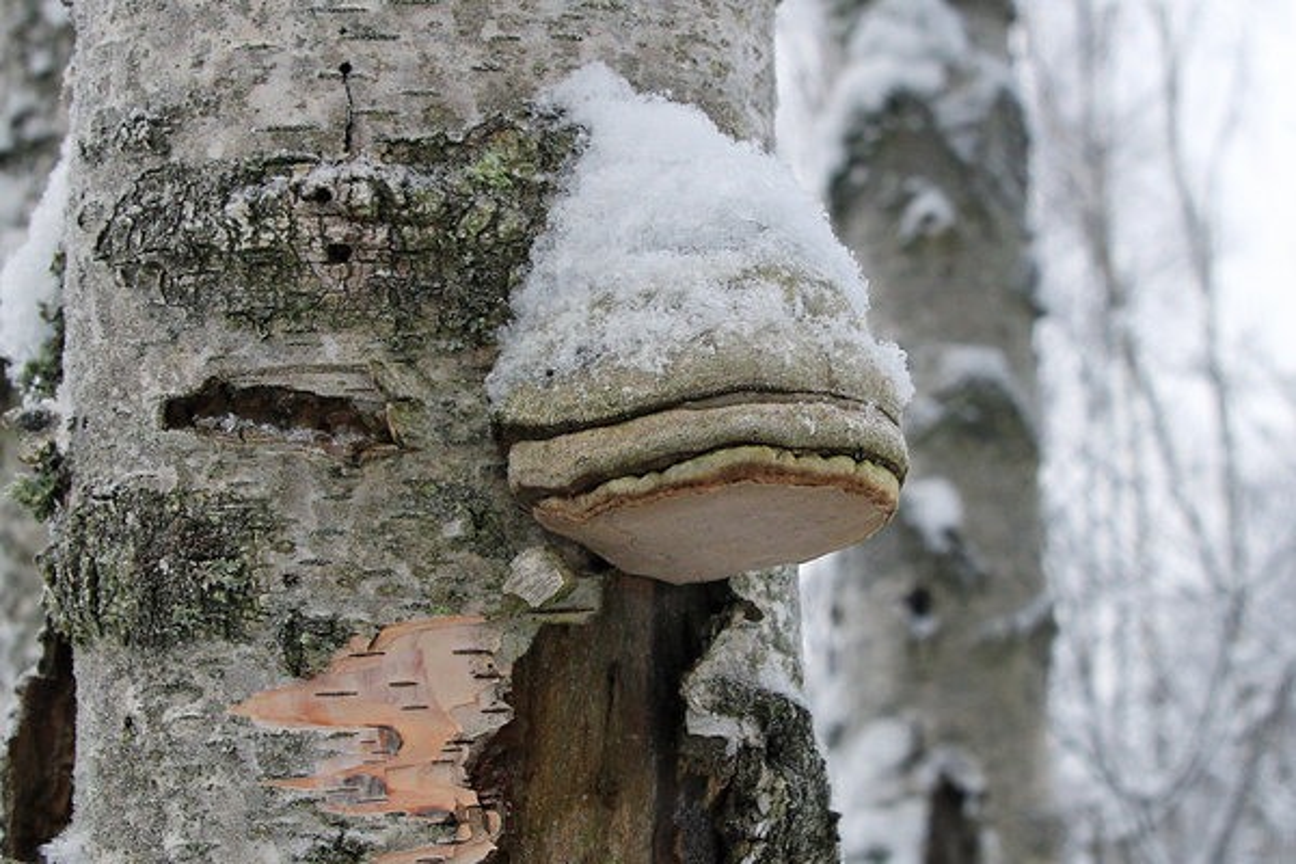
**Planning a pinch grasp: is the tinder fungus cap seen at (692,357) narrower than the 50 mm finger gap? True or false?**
False

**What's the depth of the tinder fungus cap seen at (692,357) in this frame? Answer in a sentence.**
From where the picture was taken, the tinder fungus cap seen at (692,357) is about 589 mm away.

